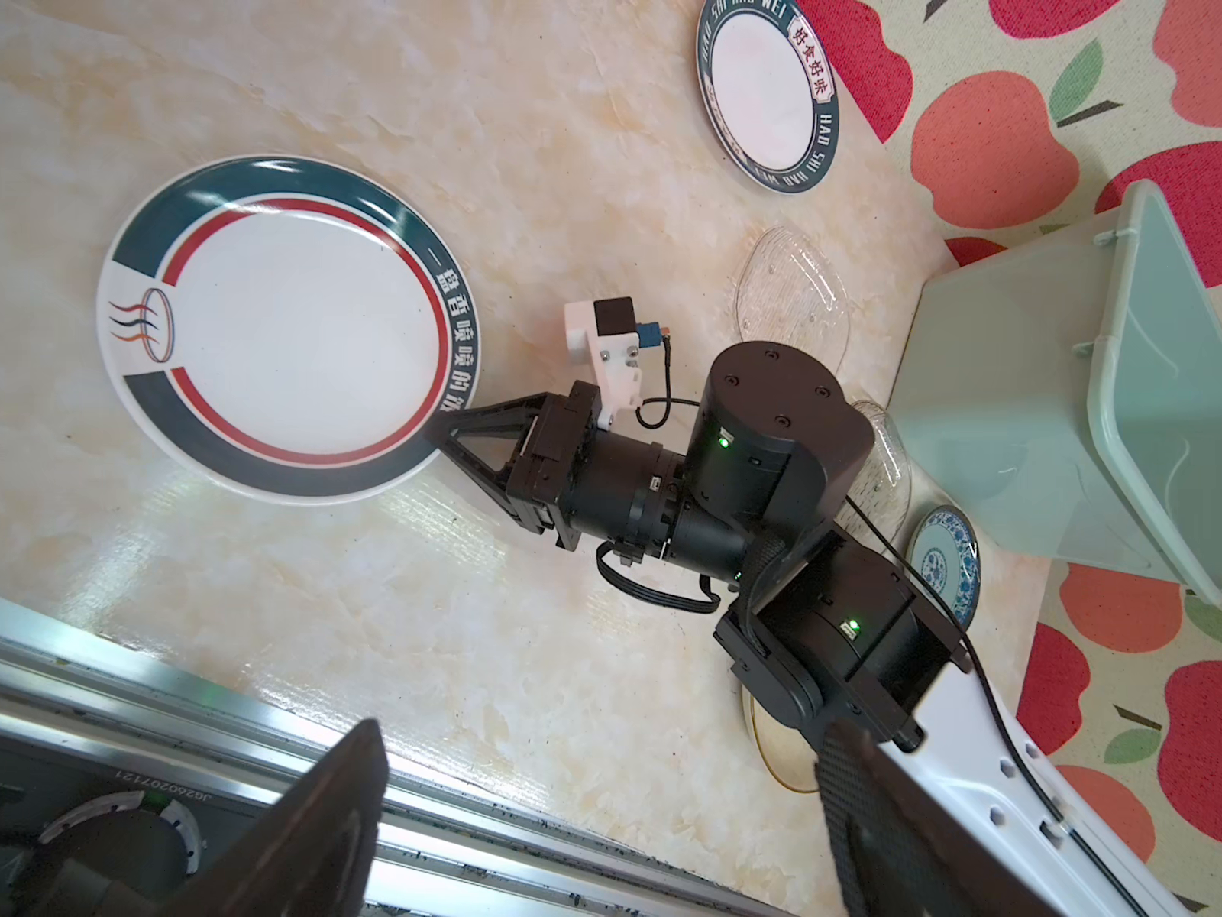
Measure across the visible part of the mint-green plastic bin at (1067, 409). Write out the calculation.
Physical size ≈ 35.5 cm
Edge pixels: (1002, 252), (1151, 577)
Size in pixels = √((1151 - 1002)² + (577 - 252)²) = 358 px
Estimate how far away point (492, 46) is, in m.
0.359
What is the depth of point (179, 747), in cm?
26.8
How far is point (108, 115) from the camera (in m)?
0.258
